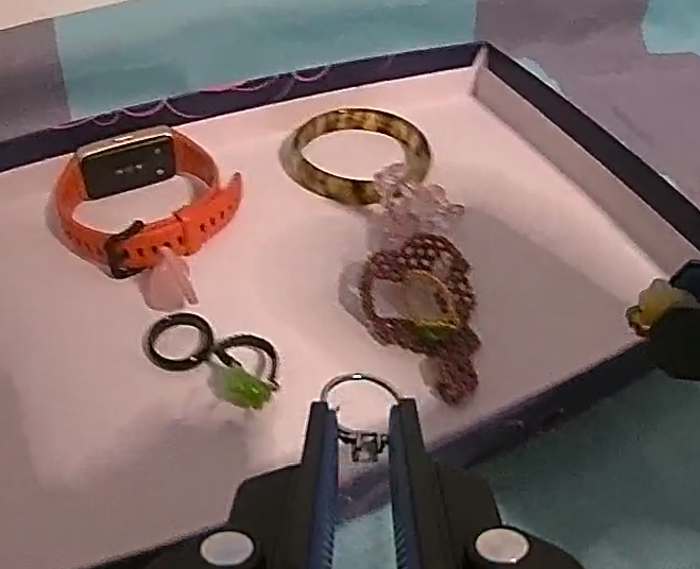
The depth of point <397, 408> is 12 cm.
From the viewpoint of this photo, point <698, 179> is 30 cm away.
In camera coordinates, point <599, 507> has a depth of 18 cm.
